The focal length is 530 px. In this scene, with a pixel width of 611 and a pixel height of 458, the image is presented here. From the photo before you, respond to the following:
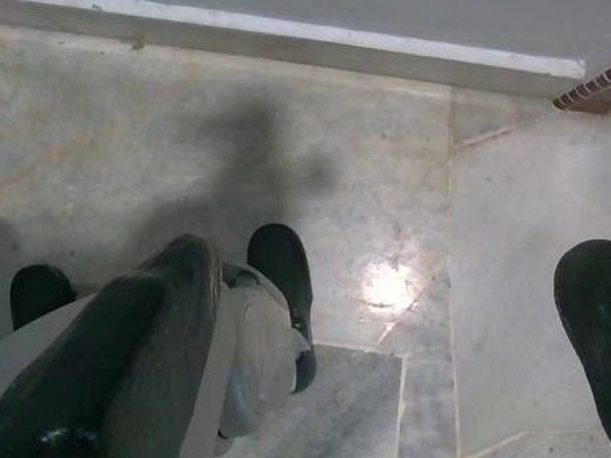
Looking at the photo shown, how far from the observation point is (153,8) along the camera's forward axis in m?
0.552

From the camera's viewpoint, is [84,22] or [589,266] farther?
[84,22]

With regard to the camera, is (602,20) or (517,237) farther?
(517,237)

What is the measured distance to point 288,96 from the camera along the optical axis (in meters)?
0.635

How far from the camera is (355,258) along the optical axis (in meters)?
0.631

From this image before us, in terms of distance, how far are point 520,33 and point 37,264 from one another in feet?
1.948

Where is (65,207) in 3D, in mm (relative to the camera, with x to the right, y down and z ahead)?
(-285, -26, 650)

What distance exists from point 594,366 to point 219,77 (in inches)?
23.99

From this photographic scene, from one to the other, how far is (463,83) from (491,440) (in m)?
0.435

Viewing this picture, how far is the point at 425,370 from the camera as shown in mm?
625

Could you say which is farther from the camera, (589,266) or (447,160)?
(447,160)

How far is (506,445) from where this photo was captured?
2.040 feet

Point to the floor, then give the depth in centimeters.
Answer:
(360, 186), 63.2 centimeters

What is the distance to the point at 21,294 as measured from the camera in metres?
0.630

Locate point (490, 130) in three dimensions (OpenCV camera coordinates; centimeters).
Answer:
(22.6, -12.0, 62.5)

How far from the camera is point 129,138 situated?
646 millimetres

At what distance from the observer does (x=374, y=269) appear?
63.0 centimetres

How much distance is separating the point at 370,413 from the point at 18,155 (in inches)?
20.59
